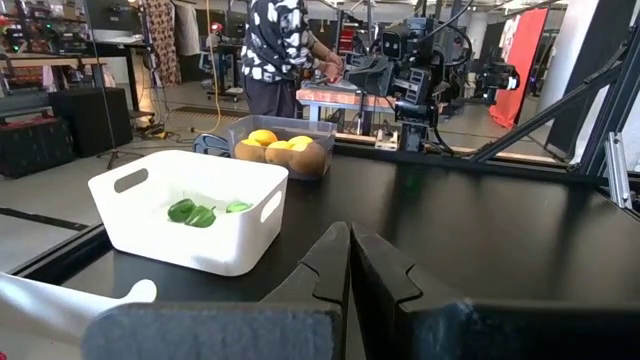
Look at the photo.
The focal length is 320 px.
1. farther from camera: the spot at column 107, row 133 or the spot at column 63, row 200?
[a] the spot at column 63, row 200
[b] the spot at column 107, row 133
b
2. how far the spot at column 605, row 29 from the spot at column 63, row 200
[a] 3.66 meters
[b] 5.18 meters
b
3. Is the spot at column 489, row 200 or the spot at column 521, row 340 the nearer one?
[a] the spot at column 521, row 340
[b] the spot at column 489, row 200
a
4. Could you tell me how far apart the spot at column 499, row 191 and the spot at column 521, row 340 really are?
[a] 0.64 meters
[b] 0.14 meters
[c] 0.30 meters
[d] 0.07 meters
a
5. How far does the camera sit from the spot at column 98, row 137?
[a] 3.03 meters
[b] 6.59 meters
a
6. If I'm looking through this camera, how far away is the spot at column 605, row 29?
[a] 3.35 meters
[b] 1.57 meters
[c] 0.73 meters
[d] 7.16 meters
a
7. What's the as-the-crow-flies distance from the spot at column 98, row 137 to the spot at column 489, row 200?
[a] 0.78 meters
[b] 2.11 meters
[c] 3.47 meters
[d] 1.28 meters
c
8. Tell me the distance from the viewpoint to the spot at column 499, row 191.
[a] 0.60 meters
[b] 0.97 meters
a
